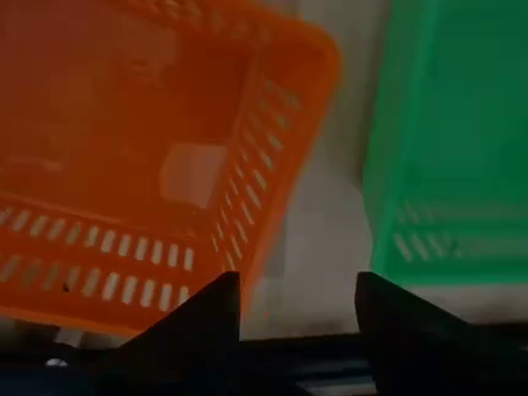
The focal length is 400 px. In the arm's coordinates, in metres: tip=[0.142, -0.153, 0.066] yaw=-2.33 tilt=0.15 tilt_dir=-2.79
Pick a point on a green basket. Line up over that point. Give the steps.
Green basket: pixel (510, 166)
Going straight down, the gripper lands at: (263, 185)
Offset right in the picture ~ 0.134 m
Offset up in the picture ~ 0.006 m
Picture right, in the arm's axes = (cos(yaw), sin(yaw)) = (cos(-2.33), sin(-2.33)) = (-0.688, -0.725)
Picture up, in the arm's axes = (-sin(yaw), cos(yaw)) = (0.725, -0.688)
Move = offset right * picture right + offset up * picture up = 0.134 * (-0.688, -0.725) + 0.006 * (0.725, -0.688) = (-0.088, -0.101) m
New position = tip + move = (0.142, -0.153) + (-0.088, -0.101) = (0.054, -0.254) m
Distance to move = sqrt((-0.088)**2 + (-0.101)**2) = 0.134 m
Already lined up (within 0.02 m)? 0.134 >= 0.02, so no
